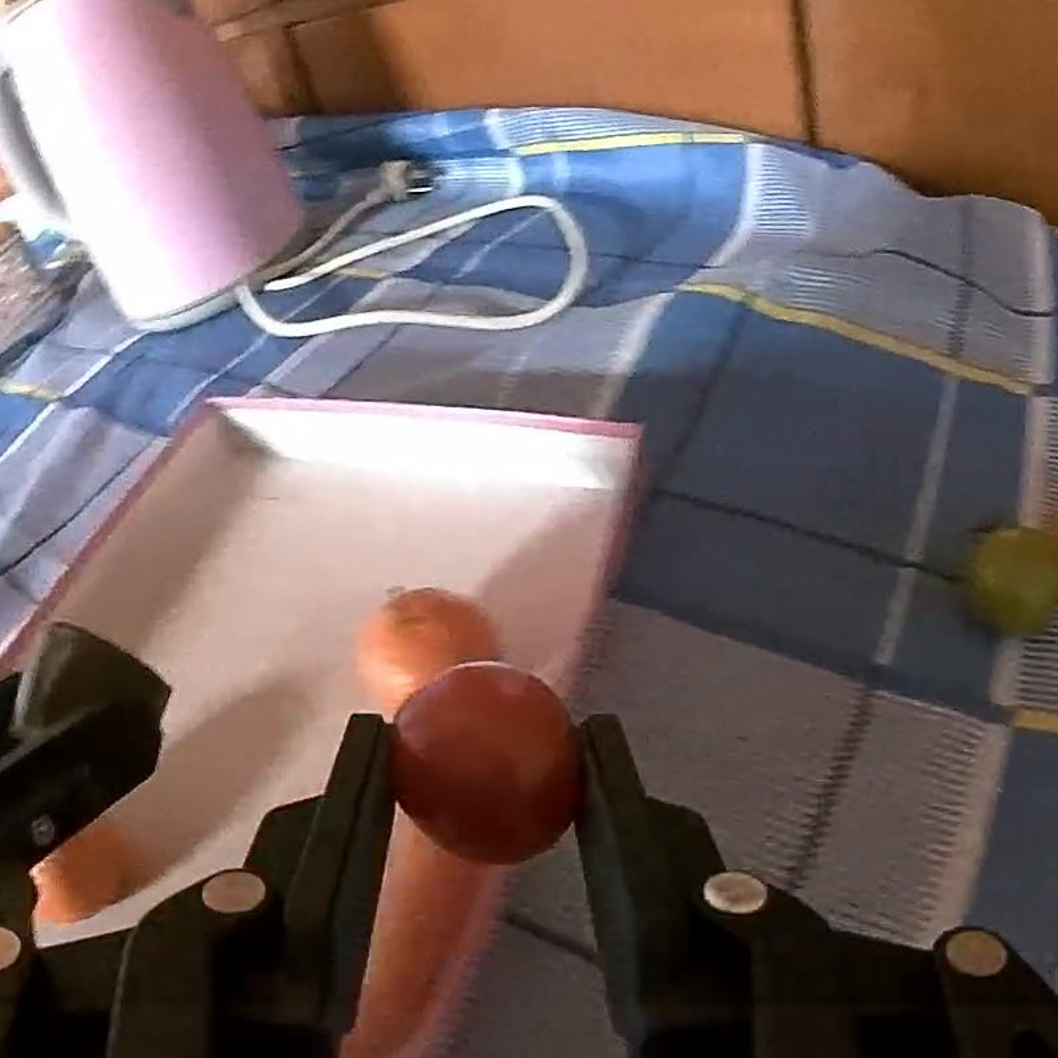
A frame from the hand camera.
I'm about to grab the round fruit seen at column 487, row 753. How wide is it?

2.5cm

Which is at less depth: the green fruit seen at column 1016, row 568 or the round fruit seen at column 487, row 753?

The round fruit

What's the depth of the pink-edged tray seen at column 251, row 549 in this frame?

30.1cm

